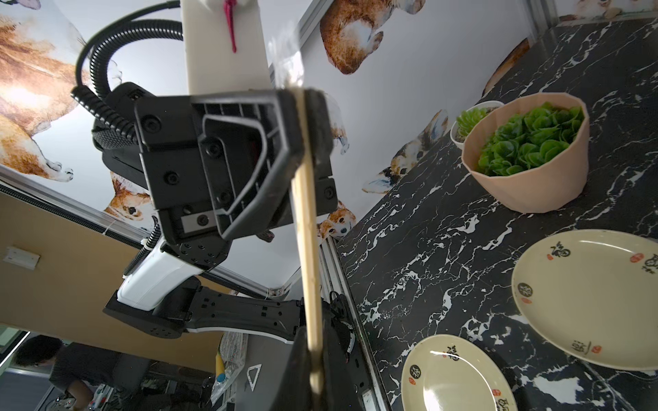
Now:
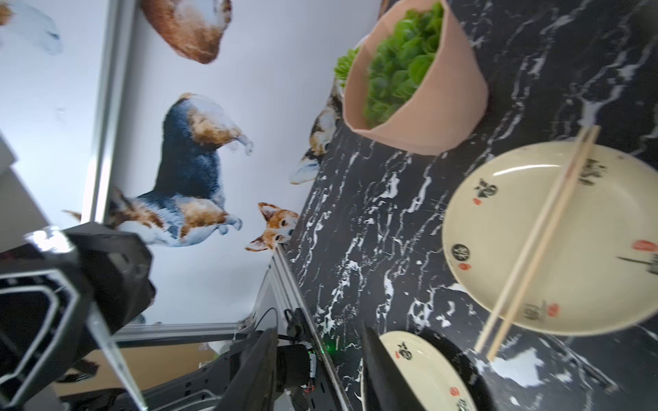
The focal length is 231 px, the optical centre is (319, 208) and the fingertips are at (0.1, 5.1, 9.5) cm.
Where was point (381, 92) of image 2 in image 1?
[509, 153]
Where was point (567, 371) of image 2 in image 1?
[602, 399]
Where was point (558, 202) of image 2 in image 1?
[620, 276]
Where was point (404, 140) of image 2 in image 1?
[511, 194]
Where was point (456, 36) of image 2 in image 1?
[585, 135]
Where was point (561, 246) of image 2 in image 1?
[615, 307]
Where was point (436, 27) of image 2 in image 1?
[573, 125]
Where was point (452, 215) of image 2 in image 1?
[524, 262]
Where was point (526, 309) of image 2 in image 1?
[575, 343]
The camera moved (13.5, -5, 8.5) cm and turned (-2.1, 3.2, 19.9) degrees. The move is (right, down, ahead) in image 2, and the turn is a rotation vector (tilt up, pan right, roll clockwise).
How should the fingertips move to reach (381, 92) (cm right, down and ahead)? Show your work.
Same point in image 1: (509, 153)
Lens distortion: small
With the camera's turn undone = (509, 153) rotated by (2.1, -3.2, -19.9) degrees = (461, 89)
Parallax in x = 461 - 381 = 80 px
Pixels from centre = 461 - 319 = 142 px
Depth = (focal length · move right - pixels from centre · move ahead) / parallax = (231 · 13.5 - 142 · 8.5) / 80 = (3118.5 - 1207) / 80 = 1911.5 / 80 = 23.9 cm
Right of the camera ≈ 6.4 cm
Down from the camera ≈ -11.3 cm
Offset = (right, down, depth) - fingertips = (6.4, -11.3, 23.9) - (0.1, 5.1, 9.5) = (6.3, -16.4, 14.4) cm
Between the fingers? no
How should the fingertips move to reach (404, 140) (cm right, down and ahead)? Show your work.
Same point in image 1: (511, 194)
Lens distortion: small
With the camera's turn undone = (511, 194) rotated by (2.1, -3.2, -19.9) degrees = (475, 126)
Parallax in x = 475 - 404 = 71 px
Pixels from centre = 475 - 319 = 156 px
Depth = (focal length · move right - pixels from centre · move ahead) / parallax = (231 · 13.5 - 156 · 8.5) / 71 = (3118.5 - 1326) / 71 = 1792.5 / 71 = 25.2 cm
Right of the camera ≈ 9.3 cm
Down from the camera ≈ -7.0 cm
Offset = (right, down, depth) - fingertips = (9.3, -7.0, 25.2) - (0.1, 5.1, 9.5) = (9.2, -12.1, 15.7) cm
Between the fingers? no
